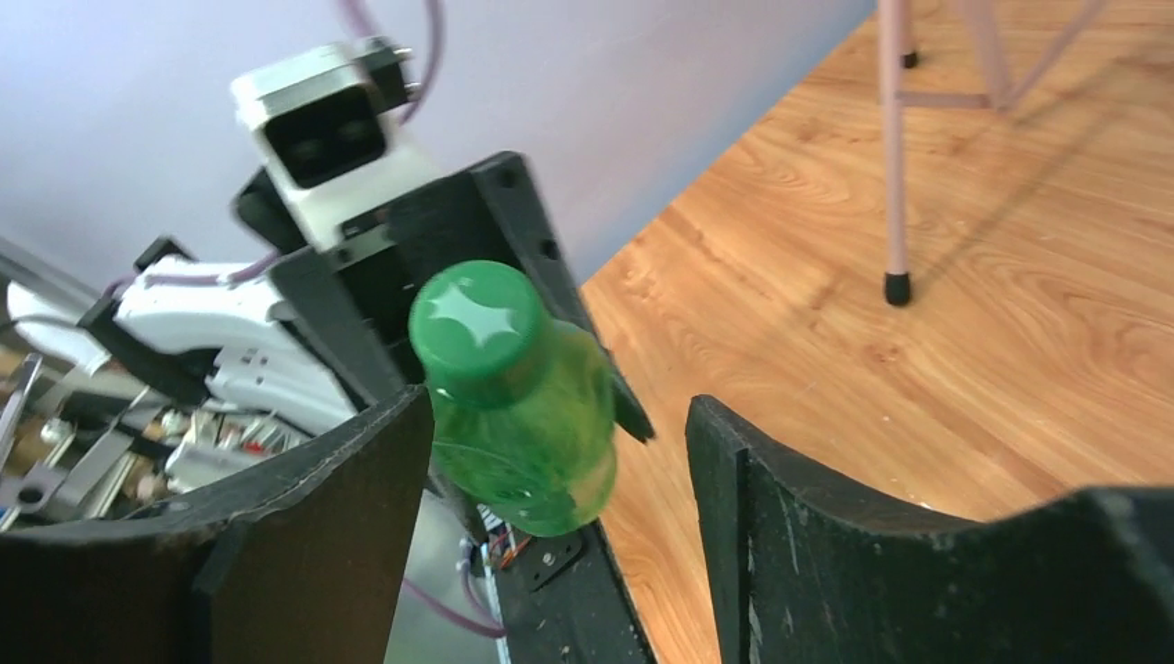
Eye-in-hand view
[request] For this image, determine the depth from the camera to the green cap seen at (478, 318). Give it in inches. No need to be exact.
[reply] 5 in
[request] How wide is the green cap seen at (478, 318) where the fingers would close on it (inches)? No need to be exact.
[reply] 1 in
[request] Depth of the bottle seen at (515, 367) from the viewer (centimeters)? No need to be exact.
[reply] 13 cm
